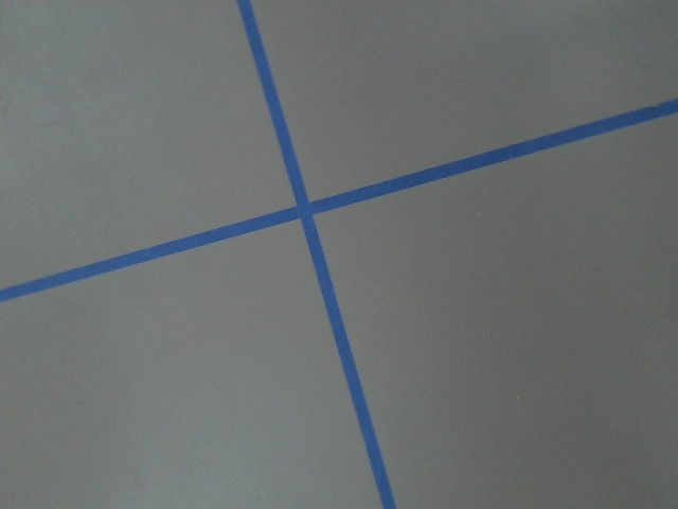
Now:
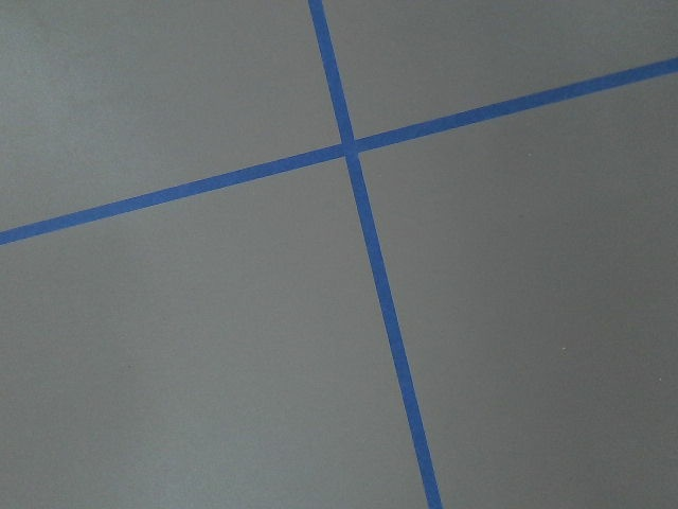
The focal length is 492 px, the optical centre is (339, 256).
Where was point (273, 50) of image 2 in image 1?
[227, 116]
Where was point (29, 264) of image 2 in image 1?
[0, 328]
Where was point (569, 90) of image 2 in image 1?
[514, 150]
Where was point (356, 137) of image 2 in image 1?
[310, 200]
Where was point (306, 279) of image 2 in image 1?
[267, 337]
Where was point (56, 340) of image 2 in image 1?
[31, 401]
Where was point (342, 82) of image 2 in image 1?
[295, 146]
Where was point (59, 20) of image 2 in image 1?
[18, 90]
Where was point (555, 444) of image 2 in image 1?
[509, 489]
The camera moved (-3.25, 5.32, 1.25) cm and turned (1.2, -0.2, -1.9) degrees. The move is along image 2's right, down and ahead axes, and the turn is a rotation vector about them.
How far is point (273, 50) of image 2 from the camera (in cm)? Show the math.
Match in image 1: (227, 116)
Lens distortion: small
Without the rotation = (227, 116) rotated by (-1.2, 0.2, 1.9) degrees = (234, 124)
Disparity in y = 124 − 50 = 74 px
Pixels from centre = 124 − 256 = -132 px
Depth = (focal length × move down − pixels from centre × move ahead) ÷ disparity = (492 × 5.32 − (-132) × 1.25) ÷ 74 = (2617.44 − (-165)) ÷ 74 = 2782.44 ÷ 74 = 37.6 cm
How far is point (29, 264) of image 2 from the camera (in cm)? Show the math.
Match in image 1: (0, 328)
Lens distortion: small
Without the rotation = (0, 328) rotated by (-1.2, 0.2, 1.9) degrees = (-1, 327)
Disparity in y = 327 − 264 = 63 px
Pixels from centre = 327 − 256 = 71 px
Depth = (focal length × move down − pixels from centre × move ahead) ÷ disparity = (492 × 5.32 − 71 × 1.25) ÷ 63 = (2617.44 − 88.75) ÷ 63 = 2528.69 ÷ 63 = 40.1 cm
